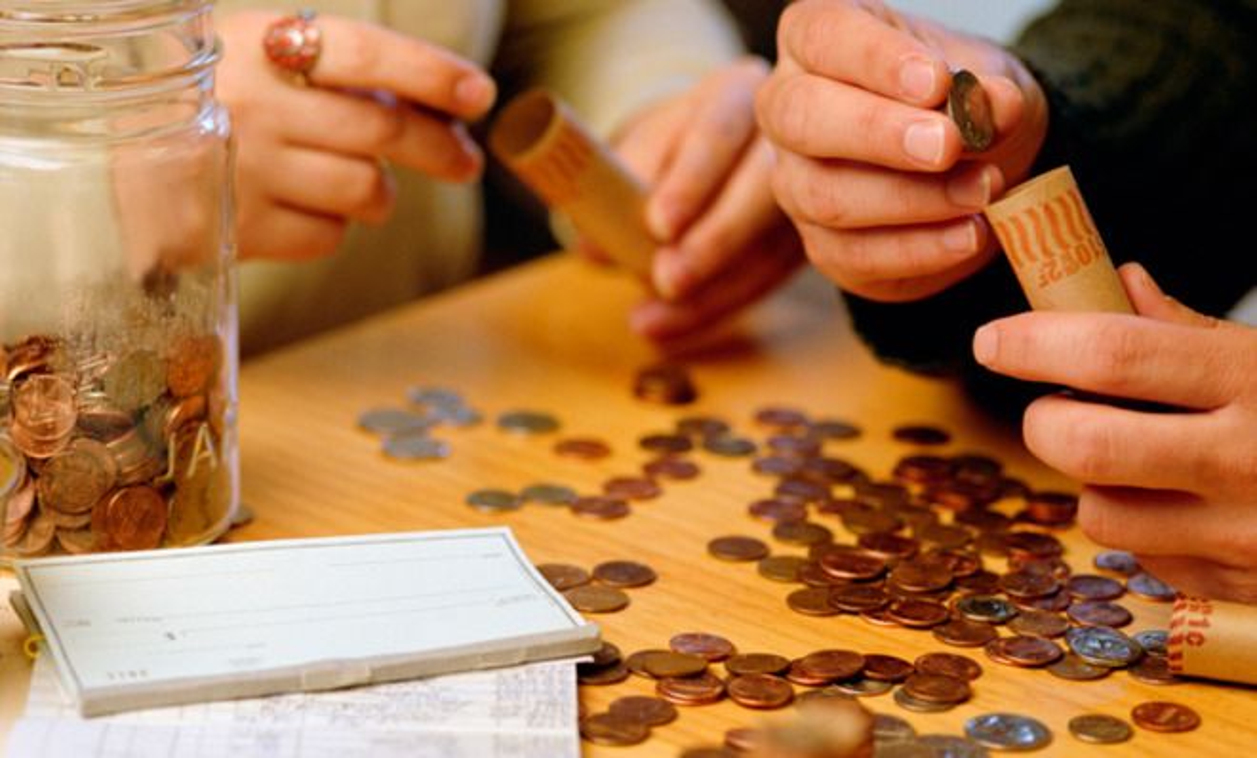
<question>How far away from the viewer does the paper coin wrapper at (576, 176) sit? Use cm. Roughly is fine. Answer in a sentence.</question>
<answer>It's 87 centimetres away.</answer>
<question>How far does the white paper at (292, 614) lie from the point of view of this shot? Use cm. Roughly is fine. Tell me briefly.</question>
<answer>About 65 centimetres from the camera.</answer>
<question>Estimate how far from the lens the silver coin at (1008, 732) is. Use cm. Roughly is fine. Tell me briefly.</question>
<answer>Roughly 63 centimetres.</answer>
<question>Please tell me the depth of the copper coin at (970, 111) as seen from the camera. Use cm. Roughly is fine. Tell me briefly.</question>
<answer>Around 68 centimetres.</answer>
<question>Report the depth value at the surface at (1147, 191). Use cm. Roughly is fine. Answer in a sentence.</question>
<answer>The depth is 82 centimetres.</answer>
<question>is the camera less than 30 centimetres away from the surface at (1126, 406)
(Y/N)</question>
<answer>N</answer>
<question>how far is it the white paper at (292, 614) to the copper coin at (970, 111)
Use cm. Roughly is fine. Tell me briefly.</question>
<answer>22 centimetres</answer>
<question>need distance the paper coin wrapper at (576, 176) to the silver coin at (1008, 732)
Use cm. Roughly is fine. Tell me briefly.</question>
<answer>Straight line: 31 centimetres.</answer>
